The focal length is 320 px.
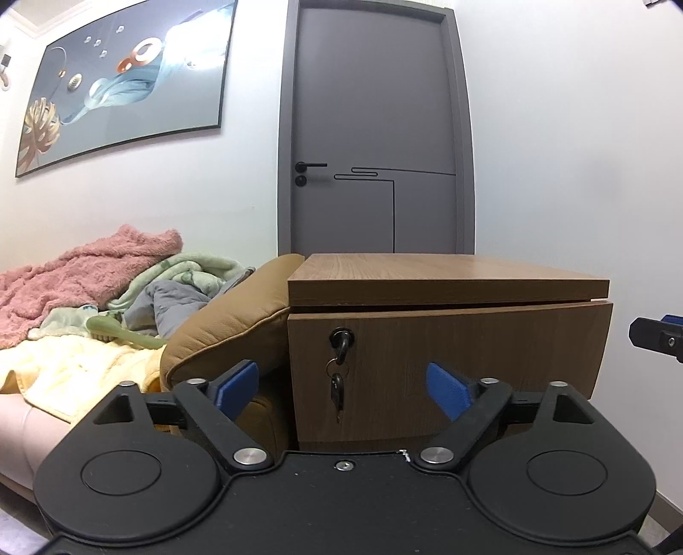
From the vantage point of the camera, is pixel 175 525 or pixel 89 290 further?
pixel 89 290

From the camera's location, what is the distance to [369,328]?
28.5 centimetres

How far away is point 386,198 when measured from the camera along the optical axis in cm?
142.3

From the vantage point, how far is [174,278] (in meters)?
0.801

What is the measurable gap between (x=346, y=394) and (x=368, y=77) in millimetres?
1501

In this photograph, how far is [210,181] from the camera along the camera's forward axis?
1.256 meters

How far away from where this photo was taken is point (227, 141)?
123.3 cm

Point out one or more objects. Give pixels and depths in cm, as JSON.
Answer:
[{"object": "key", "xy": [340, 384], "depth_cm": 25.6}, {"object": "brown wooden nightstand", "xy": [448, 281], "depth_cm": 29.0}, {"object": "grey door", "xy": [372, 128], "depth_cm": 135.3}, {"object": "pale green brush", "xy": [124, 333], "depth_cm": 54.3}]

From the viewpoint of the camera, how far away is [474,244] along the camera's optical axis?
56.95 inches

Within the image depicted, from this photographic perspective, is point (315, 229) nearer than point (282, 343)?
No

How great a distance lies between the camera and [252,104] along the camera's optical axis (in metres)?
1.216

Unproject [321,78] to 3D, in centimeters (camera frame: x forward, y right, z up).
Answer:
(127.4, -11.8, 98.2)

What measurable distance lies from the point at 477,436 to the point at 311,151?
4.702 feet

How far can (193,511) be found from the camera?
0.040 metres

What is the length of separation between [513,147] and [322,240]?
91.7 cm

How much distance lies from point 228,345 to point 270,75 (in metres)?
1.397

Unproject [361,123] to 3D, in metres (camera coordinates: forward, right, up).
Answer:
(1.343, 0.071, 0.753)

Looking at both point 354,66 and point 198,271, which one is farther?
point 354,66
